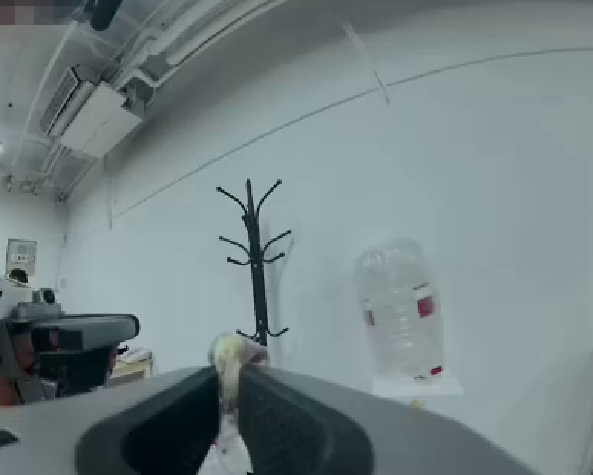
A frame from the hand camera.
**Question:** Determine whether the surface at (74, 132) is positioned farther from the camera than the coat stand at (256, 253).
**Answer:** Yes

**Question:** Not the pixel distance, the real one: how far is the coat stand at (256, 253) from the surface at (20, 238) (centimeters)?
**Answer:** 394.6 cm

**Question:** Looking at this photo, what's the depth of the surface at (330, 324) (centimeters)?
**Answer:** 108.7 cm

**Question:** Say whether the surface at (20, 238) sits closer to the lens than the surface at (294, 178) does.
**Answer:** No

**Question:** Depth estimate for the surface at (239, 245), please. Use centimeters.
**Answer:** 106.4 cm

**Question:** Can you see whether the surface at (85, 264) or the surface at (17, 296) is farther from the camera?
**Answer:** The surface at (85, 264)

